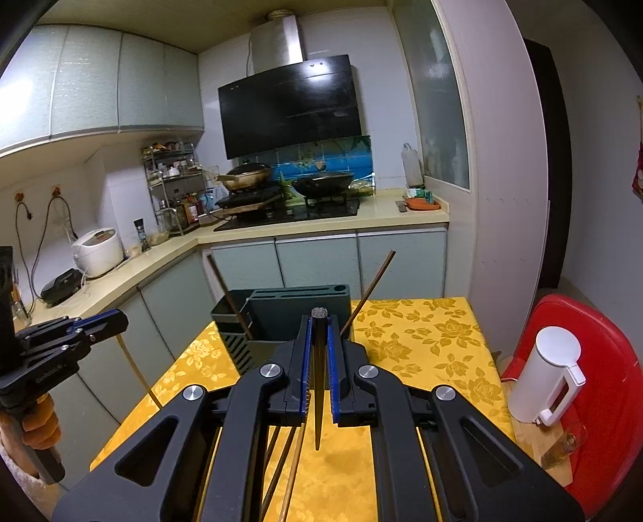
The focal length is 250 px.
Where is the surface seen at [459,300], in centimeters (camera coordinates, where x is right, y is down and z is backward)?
(34.7, 9.1, -53.9)

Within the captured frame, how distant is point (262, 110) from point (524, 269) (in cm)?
152.6

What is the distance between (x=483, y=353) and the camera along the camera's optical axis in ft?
1.213

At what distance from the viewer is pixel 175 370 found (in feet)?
1.467

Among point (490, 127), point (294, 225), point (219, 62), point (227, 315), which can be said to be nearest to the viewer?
point (227, 315)

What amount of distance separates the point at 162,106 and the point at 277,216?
1030 millimetres

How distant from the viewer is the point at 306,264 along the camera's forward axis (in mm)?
1107

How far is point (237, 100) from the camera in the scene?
1.228 metres

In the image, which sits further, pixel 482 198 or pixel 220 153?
pixel 220 153

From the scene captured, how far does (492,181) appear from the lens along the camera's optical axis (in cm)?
57.2

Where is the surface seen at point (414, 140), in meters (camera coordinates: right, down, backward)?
(0.573, -0.742, -1.275)

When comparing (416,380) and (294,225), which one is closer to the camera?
(416,380)

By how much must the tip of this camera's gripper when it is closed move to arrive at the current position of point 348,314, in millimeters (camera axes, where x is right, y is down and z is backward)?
(42, 38, -230)

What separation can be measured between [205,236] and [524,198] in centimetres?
136.1

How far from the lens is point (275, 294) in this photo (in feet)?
1.240

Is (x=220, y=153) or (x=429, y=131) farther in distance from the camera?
(x=220, y=153)

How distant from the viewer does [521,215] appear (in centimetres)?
58.2

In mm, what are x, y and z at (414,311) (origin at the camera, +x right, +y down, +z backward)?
(223, 111, -539)

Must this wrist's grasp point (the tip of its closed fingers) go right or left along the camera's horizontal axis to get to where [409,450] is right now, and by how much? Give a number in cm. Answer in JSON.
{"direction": "right", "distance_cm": 1.9}

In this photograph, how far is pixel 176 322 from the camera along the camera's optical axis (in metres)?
0.994

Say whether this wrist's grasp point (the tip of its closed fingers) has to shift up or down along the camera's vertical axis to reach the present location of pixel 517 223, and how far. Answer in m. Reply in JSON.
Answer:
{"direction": "up", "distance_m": 0.167}

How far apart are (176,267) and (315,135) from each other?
1013mm

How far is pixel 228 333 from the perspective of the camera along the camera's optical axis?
1.178ft

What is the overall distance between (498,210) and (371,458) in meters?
0.730

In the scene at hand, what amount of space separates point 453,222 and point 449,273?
0.225 m

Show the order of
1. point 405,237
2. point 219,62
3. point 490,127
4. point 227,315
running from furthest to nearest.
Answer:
point 219,62, point 405,237, point 490,127, point 227,315

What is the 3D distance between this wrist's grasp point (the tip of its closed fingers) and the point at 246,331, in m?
0.256
